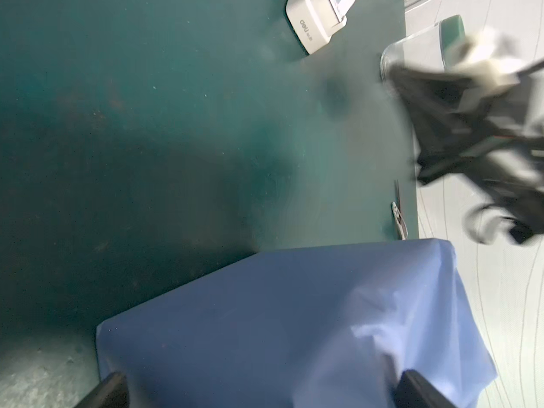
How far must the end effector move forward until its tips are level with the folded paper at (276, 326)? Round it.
2cm
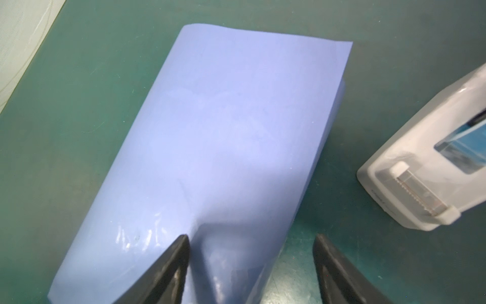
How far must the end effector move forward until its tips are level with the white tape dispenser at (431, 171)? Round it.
2cm
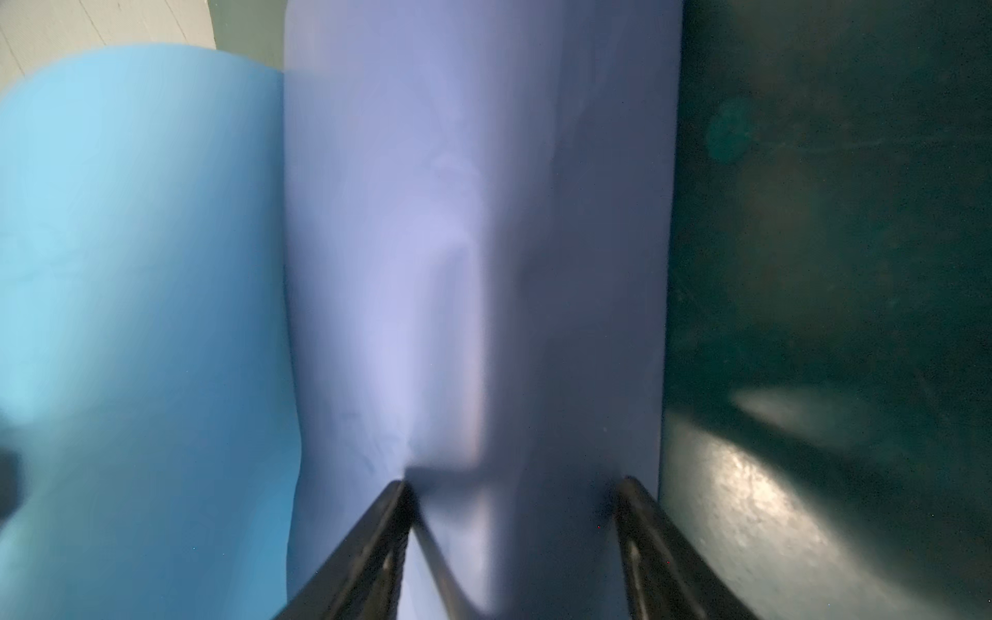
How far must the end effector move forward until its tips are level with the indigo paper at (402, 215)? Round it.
1cm
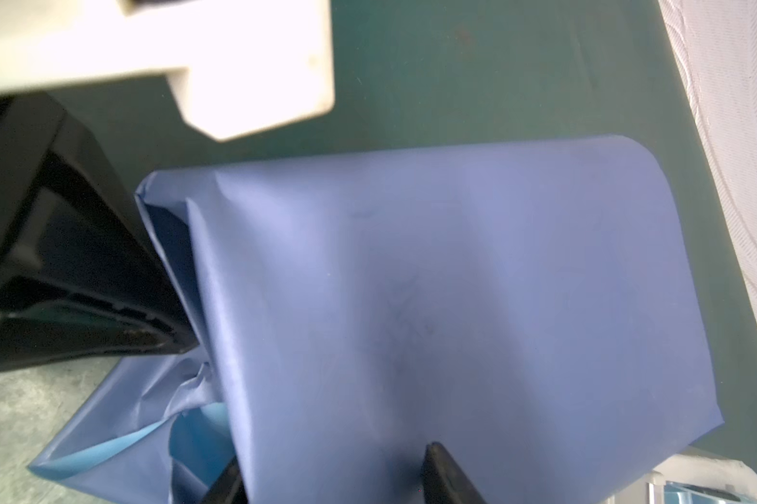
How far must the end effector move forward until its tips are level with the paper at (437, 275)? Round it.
4cm
